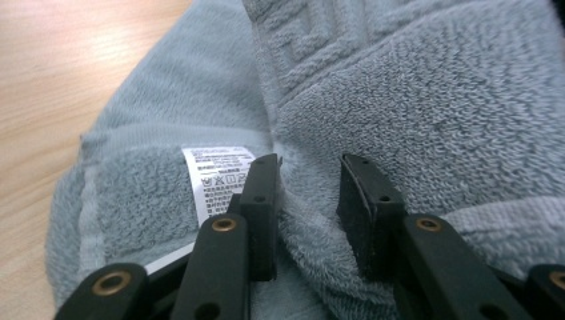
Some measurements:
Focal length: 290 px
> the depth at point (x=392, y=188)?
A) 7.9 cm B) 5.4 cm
A
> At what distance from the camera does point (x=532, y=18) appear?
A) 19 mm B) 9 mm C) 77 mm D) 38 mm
C
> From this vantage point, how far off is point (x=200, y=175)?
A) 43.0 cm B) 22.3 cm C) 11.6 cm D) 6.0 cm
C
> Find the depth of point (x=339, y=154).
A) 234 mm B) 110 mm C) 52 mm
B
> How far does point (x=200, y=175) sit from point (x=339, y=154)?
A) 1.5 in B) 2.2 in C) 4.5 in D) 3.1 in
B
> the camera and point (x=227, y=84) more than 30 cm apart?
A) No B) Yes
A
